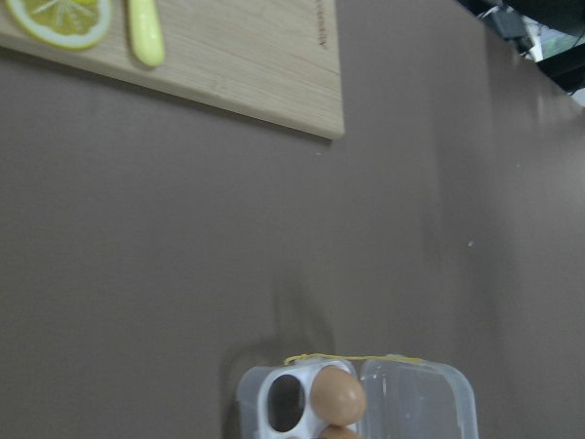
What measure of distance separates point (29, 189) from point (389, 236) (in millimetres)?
349

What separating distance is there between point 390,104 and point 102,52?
36.6 cm

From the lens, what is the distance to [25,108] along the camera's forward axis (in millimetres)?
276

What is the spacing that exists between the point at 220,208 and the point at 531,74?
27.26 inches

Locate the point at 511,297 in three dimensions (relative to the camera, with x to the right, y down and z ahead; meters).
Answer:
(0.322, 0.114, 0.665)

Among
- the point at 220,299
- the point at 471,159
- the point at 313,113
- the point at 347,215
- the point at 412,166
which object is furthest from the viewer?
the point at 471,159

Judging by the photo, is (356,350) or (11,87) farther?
(356,350)

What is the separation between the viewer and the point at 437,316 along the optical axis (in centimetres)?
55.0

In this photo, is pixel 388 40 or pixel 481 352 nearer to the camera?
pixel 388 40

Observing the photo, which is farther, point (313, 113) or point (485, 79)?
point (485, 79)

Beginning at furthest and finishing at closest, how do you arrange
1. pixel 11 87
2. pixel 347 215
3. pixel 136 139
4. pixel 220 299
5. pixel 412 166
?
pixel 412 166, pixel 347 215, pixel 220 299, pixel 136 139, pixel 11 87

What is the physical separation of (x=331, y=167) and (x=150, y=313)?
223 mm

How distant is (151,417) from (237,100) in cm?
24.6

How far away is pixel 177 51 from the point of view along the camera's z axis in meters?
0.34

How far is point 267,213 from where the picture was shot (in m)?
0.39

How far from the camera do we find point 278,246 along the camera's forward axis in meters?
0.39

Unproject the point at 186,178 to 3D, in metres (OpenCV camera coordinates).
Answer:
(-0.079, -0.031, 0.341)

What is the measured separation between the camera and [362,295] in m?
0.46

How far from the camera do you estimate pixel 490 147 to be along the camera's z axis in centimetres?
70.5

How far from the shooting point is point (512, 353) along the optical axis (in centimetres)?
66.0

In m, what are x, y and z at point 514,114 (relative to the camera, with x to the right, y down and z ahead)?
(0.372, -0.176, 0.757)

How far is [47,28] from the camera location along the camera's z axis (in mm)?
274

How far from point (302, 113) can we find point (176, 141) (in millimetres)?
132
